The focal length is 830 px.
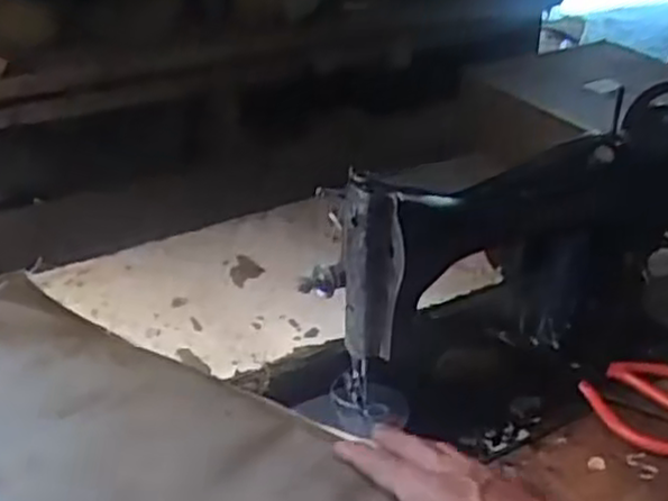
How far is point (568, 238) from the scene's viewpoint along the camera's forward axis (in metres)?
0.684

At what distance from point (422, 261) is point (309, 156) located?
56.0 centimetres

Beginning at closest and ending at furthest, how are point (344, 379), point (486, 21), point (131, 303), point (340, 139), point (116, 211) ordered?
point (344, 379)
point (131, 303)
point (116, 211)
point (340, 139)
point (486, 21)

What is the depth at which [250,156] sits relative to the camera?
1.044m

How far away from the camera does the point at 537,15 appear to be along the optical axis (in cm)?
135.7

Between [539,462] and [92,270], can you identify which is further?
[92,270]

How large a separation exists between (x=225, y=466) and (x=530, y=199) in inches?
11.52

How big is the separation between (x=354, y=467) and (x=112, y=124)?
512 mm

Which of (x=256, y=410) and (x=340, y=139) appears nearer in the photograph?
(x=256, y=410)

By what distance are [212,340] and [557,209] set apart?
1.020ft

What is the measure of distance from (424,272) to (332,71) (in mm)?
597

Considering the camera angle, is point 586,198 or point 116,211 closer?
point 586,198

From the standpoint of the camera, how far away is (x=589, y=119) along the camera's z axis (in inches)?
39.17

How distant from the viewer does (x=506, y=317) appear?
29.83 inches

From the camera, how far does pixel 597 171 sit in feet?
2.052

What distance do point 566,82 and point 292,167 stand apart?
37.2 cm

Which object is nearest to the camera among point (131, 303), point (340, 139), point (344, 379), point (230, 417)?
point (230, 417)

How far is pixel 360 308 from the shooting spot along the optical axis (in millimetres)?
595

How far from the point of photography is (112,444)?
0.568 m

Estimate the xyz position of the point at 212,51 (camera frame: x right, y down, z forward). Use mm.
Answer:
(-136, -223, 935)

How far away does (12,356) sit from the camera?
0.643 meters

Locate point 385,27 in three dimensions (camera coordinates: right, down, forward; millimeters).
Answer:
(71, -304, 1131)

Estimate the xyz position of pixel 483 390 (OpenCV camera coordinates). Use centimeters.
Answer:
(12.2, 11.4, 67.2)
